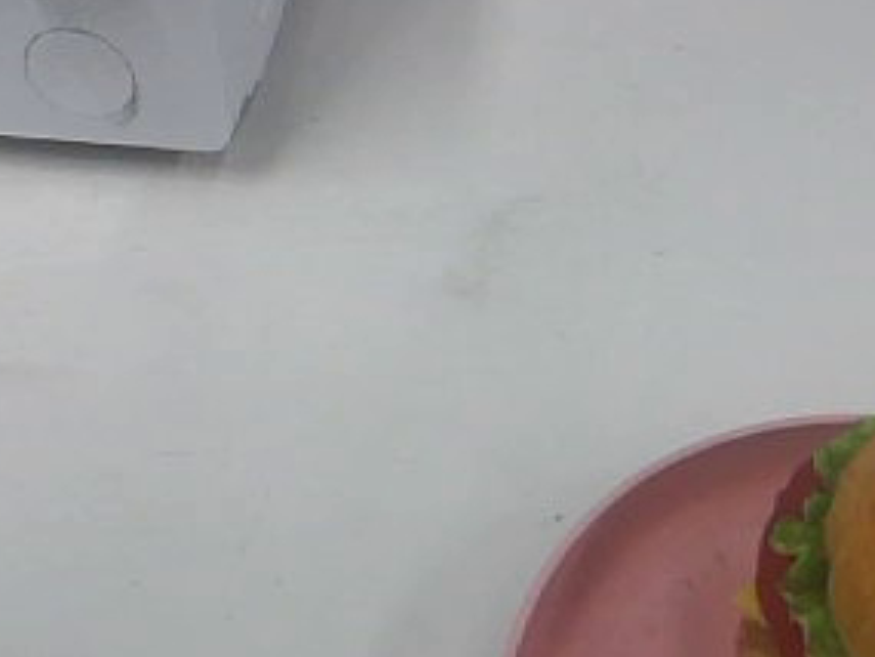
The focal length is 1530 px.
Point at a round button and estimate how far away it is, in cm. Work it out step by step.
Position in the image: (78, 72)
Endpoints: (26, 61), (135, 83)
Apparent span = √((135 - 26)² + (83 - 61)²) = 111 px
Actual span ≈ 3.5 cm
Depth = focal length × actual span / apparent span = 1530 × 3.5 / 111 = 48.2 cm
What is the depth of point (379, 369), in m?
0.480
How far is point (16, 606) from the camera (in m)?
0.420
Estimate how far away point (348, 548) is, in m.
0.435
